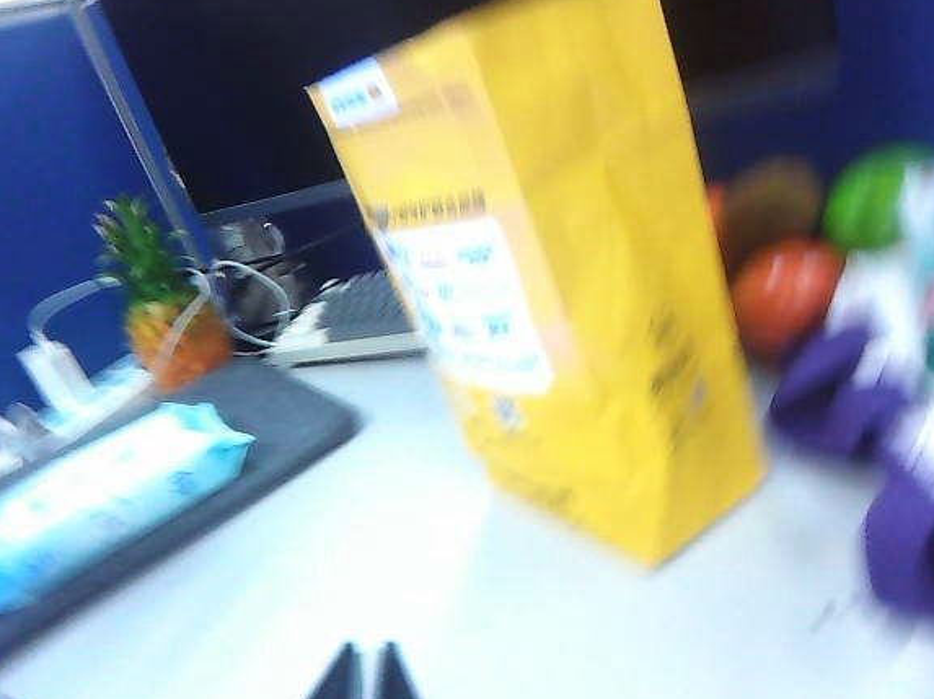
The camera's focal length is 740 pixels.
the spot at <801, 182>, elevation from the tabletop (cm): 11
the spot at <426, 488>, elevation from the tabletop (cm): 0
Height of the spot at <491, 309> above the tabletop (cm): 16
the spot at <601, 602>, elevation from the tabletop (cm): 0
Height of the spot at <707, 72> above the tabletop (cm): 19
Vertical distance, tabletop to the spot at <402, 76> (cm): 27
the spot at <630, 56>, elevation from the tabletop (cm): 24
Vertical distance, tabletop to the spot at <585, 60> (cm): 25
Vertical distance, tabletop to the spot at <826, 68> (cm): 17
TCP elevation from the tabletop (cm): 22
